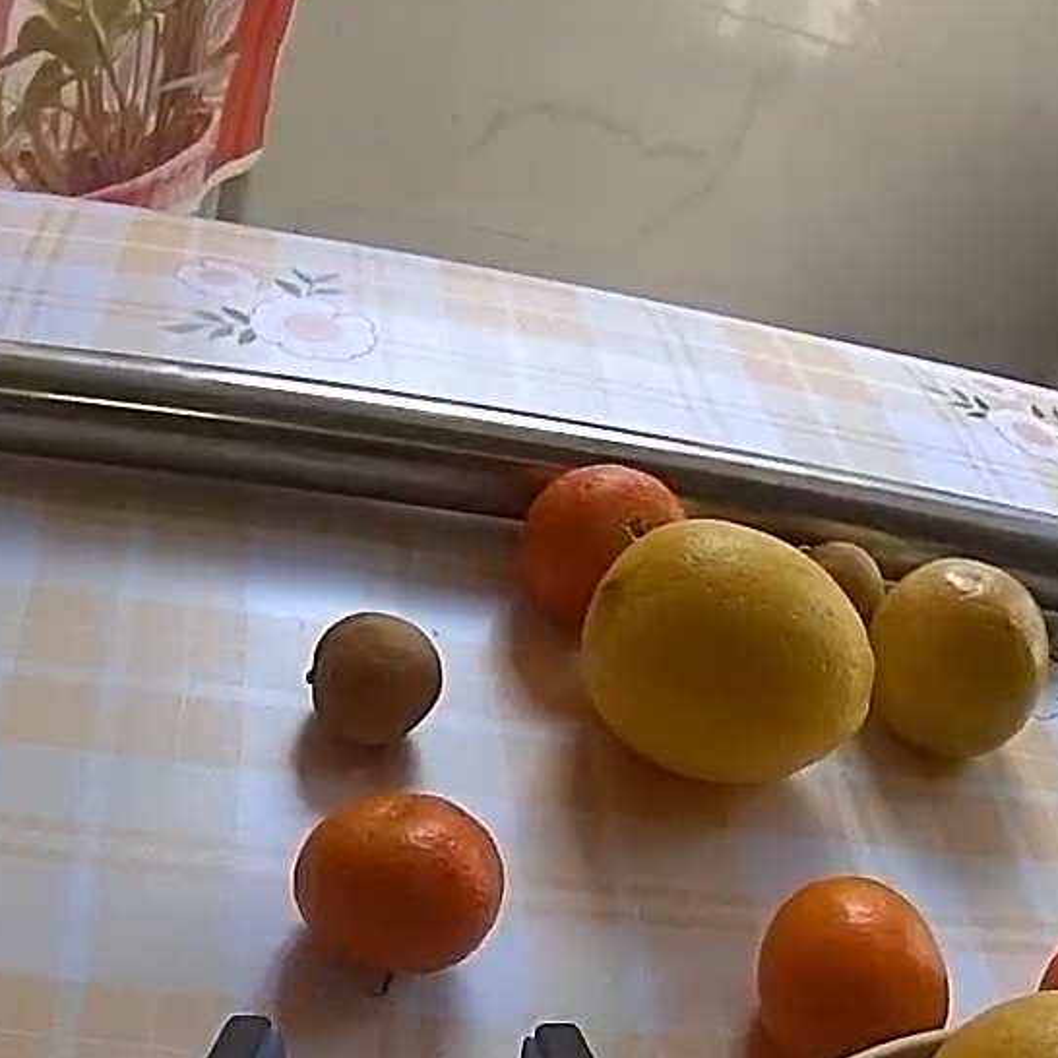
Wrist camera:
Q: how wide would u say the yellow lemon at pixel x=727, y=665 is
Reply in plain English.
A: From the image, the width of the yellow lemon at pixel x=727, y=665 is estimated at 6 centimeters.
Q: Range to the yellow lemon at pixel x=727, y=665? Reply in plain English.
A: The camera sees the yellow lemon at pixel x=727, y=665 at a depth of 28 centimeters.
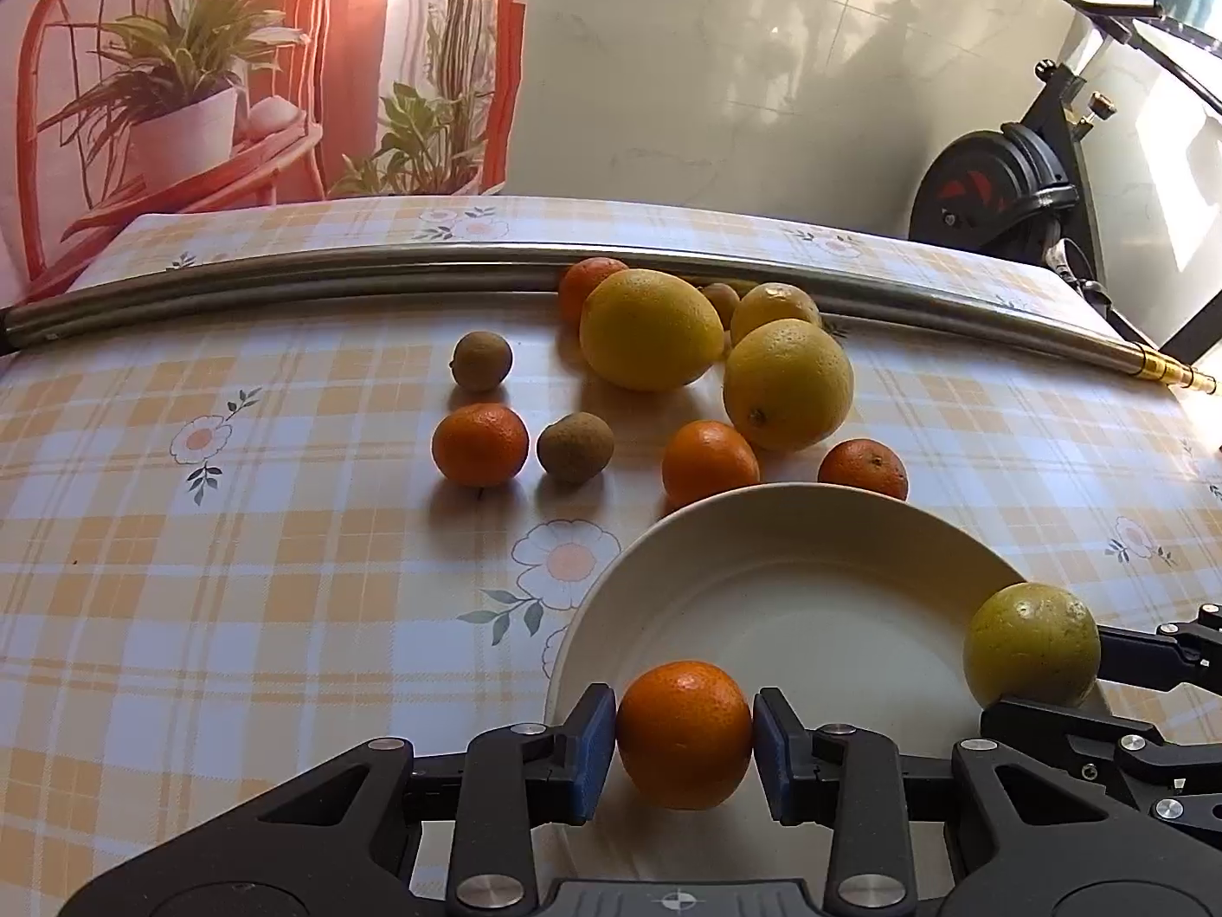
Q: how wide would u say the kiwi at pixel x=579, y=444 is
Reply in plain English.
A: From the image, the width of the kiwi at pixel x=579, y=444 is estimated at 3 centimeters.
Q: Range to the plate? Reply in plain English.
A: The camera sees the plate at a depth of 23 centimeters.
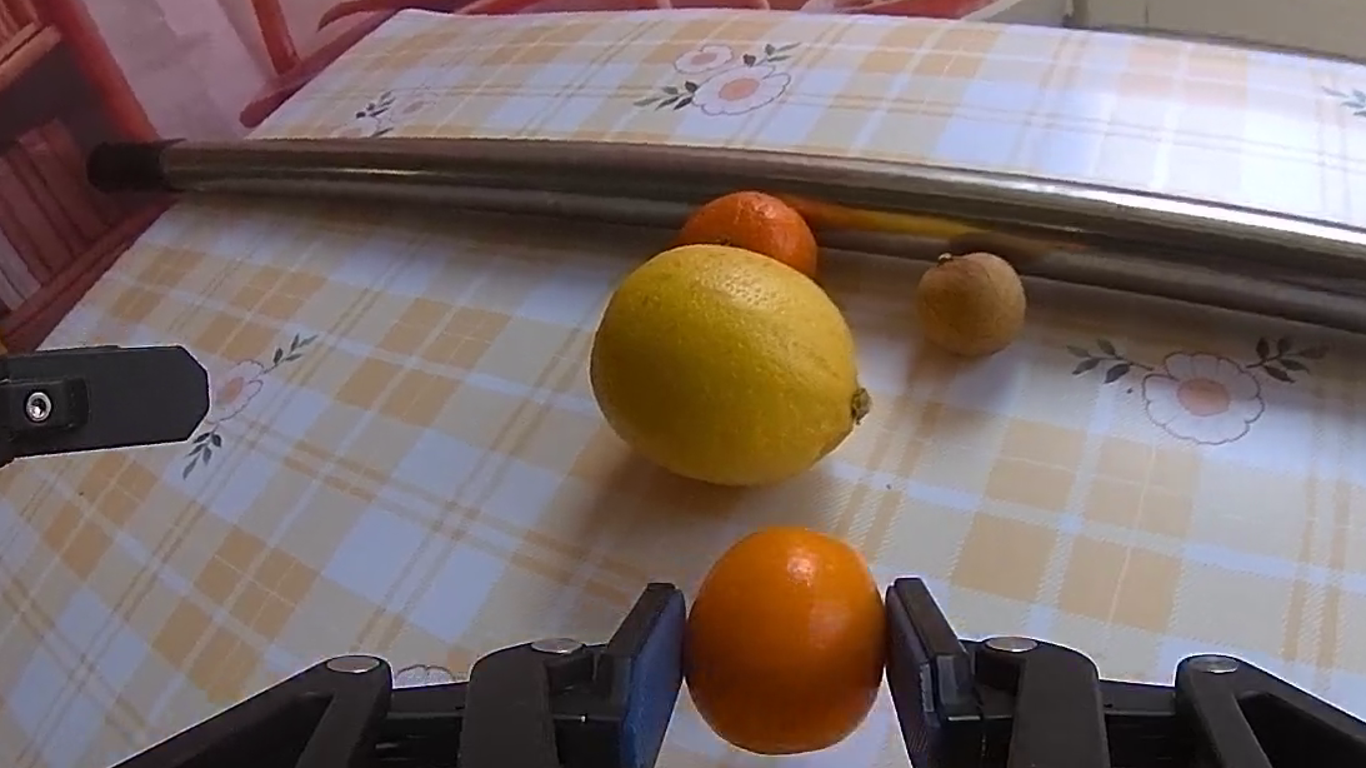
Q: how wide would u say the lemon at pixel x=719, y=354 is
Reply in plain English.
A: From the image, the width of the lemon at pixel x=719, y=354 is estimated at 6 centimeters.
Q: Range to the lemon at pixel x=719, y=354? Reply in plain English.
A: The camera sees the lemon at pixel x=719, y=354 at a depth of 20 centimeters.
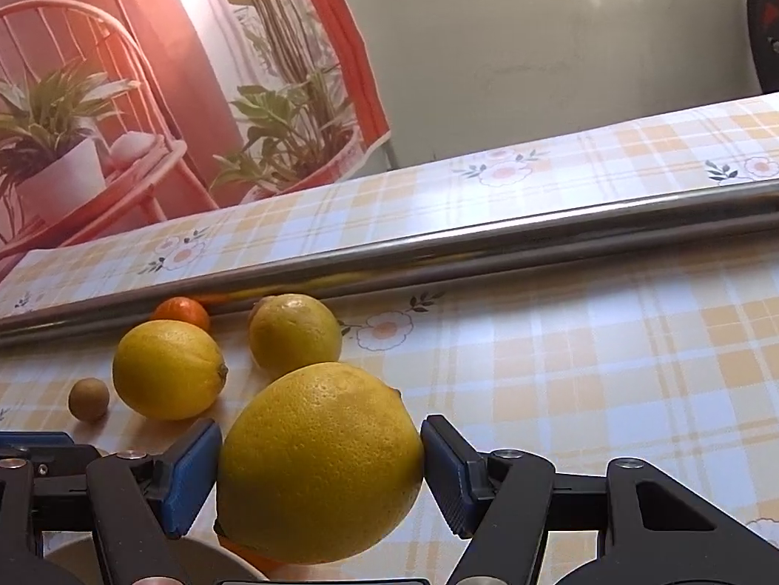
Q: how wide would u say the large yellow lemon at pixel x=319, y=465 is
Reply in plain English.
A: From the image, the width of the large yellow lemon at pixel x=319, y=465 is estimated at 5 centimeters.
Q: Range to the long steel tube? Reply in plain English.
A: The camera sees the long steel tube at a depth of 23 centimeters.
